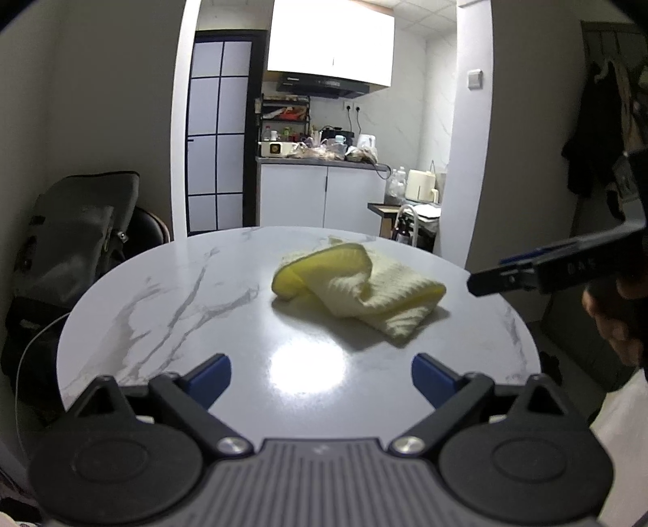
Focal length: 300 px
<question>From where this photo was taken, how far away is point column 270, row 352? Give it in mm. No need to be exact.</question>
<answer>251mm</answer>
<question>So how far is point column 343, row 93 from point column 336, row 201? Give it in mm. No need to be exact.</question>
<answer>973mm</answer>
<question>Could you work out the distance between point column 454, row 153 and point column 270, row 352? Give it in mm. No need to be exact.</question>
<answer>1339mm</answer>
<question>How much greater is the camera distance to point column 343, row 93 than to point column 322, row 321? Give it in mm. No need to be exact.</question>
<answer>1837mm</answer>
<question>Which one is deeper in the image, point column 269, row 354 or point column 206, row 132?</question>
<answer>point column 206, row 132</answer>
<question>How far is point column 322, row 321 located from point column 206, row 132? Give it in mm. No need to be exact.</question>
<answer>2550mm</answer>
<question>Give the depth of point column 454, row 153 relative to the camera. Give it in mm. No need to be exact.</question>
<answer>1198mm</answer>
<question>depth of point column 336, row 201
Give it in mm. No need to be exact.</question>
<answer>2231mm</answer>
